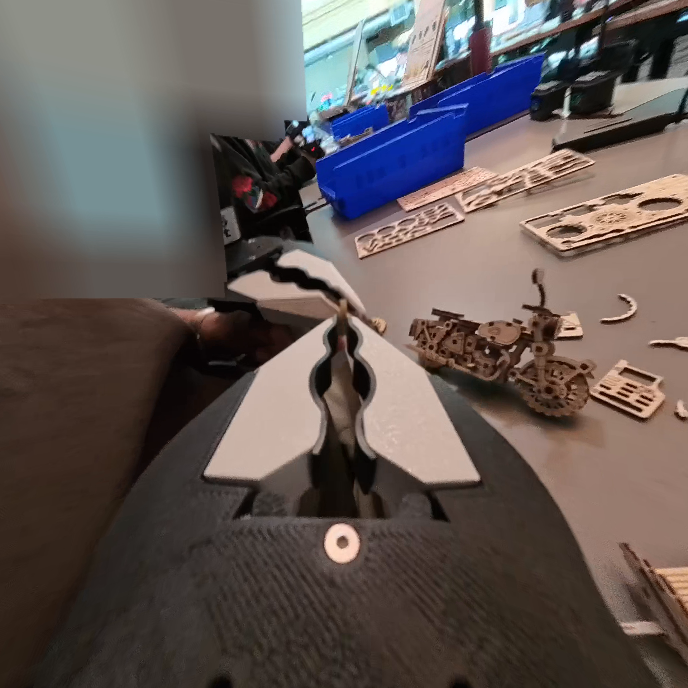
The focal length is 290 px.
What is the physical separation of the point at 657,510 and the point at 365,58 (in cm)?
625.0

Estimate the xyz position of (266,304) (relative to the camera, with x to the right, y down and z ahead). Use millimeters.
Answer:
(-48, -24, 177)

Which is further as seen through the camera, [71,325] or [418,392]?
[71,325]

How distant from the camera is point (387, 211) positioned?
574 millimetres

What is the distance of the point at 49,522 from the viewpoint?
0.115 meters

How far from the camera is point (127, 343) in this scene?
0.611 feet

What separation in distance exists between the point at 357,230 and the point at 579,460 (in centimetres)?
49.8

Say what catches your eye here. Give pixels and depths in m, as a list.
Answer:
- grey table (558, 465): 0.166 m
- wooden motorcycle model (502, 353): 0.198 m

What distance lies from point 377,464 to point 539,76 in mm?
1100

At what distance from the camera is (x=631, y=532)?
0.136m

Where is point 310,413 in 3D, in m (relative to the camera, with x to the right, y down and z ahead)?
(-0.009, 0.019, 0.080)

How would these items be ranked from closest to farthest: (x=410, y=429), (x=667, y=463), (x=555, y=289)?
(x=410, y=429)
(x=667, y=463)
(x=555, y=289)

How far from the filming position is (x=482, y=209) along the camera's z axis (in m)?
0.437

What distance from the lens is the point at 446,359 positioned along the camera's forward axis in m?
0.221

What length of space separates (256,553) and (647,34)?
2.626 m

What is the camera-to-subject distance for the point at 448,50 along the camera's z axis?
406.1cm

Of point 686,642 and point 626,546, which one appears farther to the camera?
point 626,546

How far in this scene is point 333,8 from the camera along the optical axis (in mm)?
4339
